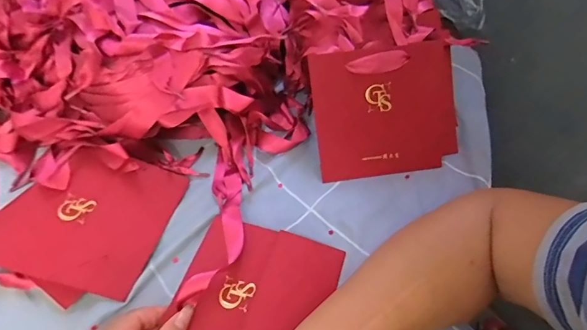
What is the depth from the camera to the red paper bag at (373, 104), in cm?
40.8
